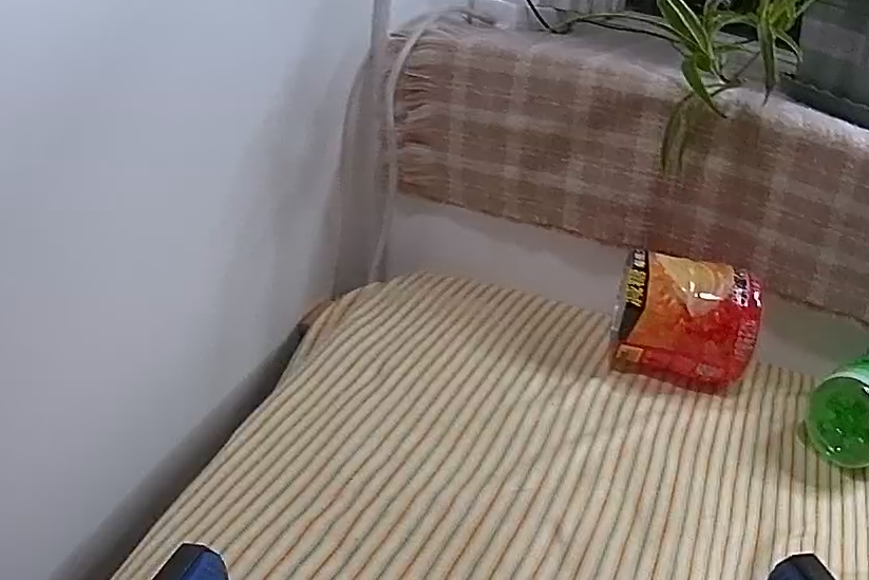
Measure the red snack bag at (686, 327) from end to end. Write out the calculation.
Real size ≈ 8.4 cm
Opposite edges: (677, 381), (699, 262)
Size in pixels = sqrt((699 - 677)^2 + (381 - 262)^2) = 121 px
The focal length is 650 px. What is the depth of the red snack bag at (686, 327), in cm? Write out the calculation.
Distance = focal length * real size / size in pixels = 650 * 8.4 / 121 = 45.1 cm
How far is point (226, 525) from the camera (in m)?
0.303
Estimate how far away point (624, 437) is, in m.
0.396
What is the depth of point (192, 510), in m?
0.311
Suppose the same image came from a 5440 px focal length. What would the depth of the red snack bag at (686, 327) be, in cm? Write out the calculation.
Distance = focal length * real size / size in pixels = 5440 * 8.4 / 121 = 377.7 cm
